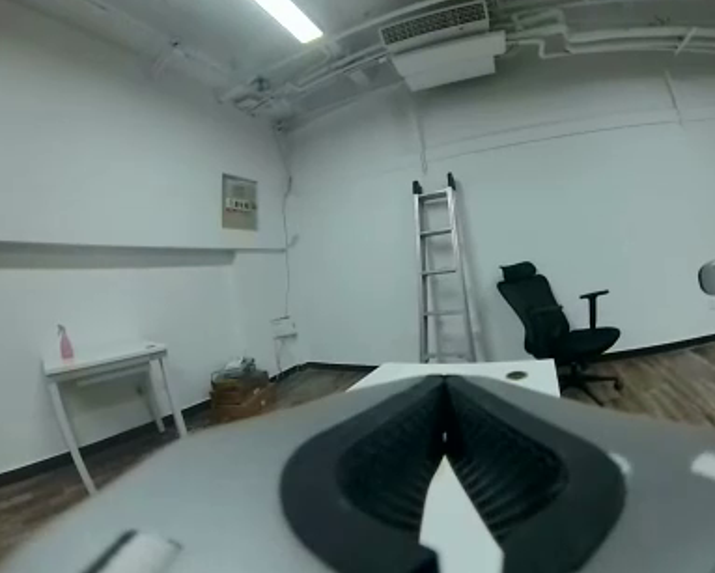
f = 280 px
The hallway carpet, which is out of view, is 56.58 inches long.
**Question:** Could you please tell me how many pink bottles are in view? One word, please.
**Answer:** One

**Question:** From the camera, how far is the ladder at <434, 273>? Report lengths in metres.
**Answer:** Approx. 2.14 m

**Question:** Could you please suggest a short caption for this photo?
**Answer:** Gripper's view of a sparse white room

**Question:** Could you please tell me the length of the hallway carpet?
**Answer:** 56.58 inches

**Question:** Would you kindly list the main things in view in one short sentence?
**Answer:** There is a ladder, a black office chair, a small white table with a pink bottle, a brown box, a white tabletop, and a ceiling-mounted unit.

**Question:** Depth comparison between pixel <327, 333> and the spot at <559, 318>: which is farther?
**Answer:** Pixel <327, 333>

